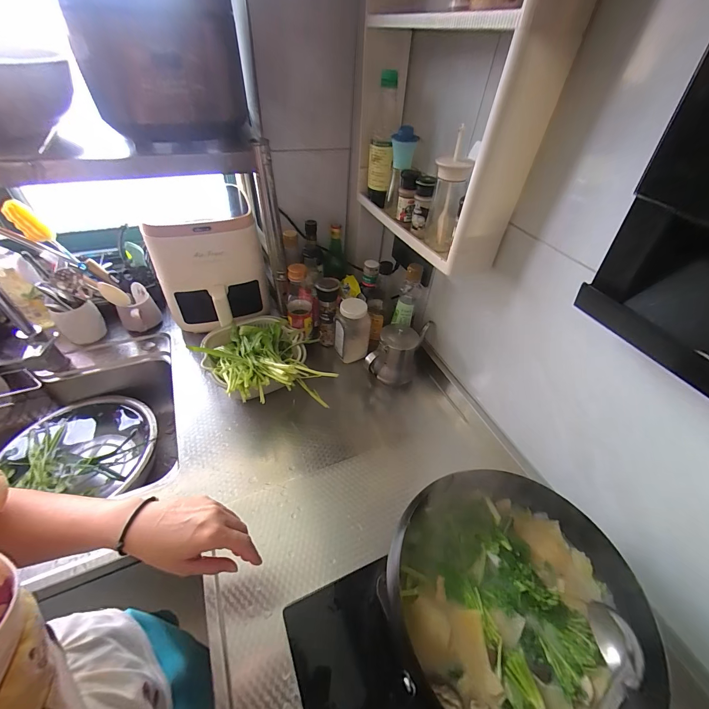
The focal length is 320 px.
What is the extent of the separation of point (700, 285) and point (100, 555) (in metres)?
0.861

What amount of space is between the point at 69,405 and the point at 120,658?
2.038ft

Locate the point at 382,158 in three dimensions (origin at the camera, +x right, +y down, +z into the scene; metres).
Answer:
(0.057, -0.402, 0.654)

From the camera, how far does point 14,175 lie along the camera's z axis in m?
0.454

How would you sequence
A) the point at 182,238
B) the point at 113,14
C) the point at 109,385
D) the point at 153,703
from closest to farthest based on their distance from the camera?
the point at 153,703
the point at 113,14
the point at 182,238
the point at 109,385

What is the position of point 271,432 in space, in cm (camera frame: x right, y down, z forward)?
(-17.5, 16.5, 67.3)

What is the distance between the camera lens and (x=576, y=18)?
367 mm

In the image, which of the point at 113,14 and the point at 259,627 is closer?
the point at 113,14

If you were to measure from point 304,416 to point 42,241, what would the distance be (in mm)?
722

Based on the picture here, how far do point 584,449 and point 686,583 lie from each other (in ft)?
0.612

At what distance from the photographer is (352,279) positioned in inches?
33.65

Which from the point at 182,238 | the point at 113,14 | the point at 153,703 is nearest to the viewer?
the point at 153,703

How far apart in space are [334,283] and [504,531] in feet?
1.903

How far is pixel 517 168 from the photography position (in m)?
0.461

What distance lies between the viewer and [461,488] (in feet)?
1.622

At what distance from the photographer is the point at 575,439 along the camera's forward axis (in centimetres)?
53.1

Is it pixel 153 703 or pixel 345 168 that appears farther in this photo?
pixel 345 168

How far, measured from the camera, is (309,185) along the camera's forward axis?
32.57 inches

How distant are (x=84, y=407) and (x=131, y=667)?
616 mm

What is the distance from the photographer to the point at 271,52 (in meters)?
0.847

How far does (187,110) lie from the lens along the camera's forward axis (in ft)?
1.658

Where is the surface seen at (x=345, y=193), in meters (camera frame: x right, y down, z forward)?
(-0.025, -0.436, 0.866)

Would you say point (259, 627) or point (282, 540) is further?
point (259, 627)
